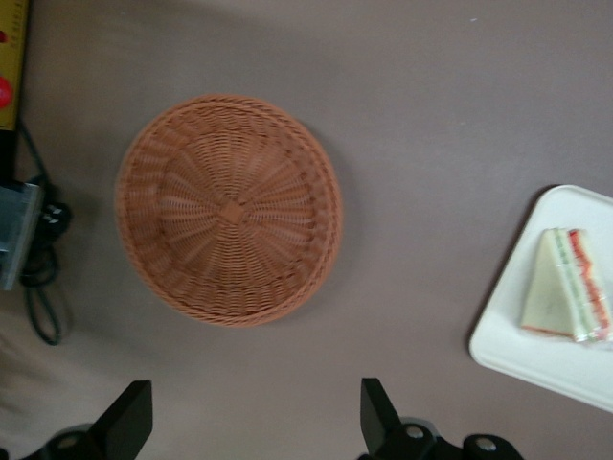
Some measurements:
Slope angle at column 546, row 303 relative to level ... 3°
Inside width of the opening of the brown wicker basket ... 27.3 cm
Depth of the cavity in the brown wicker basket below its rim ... 4.5 cm
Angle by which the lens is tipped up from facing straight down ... 12°
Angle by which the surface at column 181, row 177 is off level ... 5°
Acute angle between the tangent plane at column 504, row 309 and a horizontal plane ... 0°
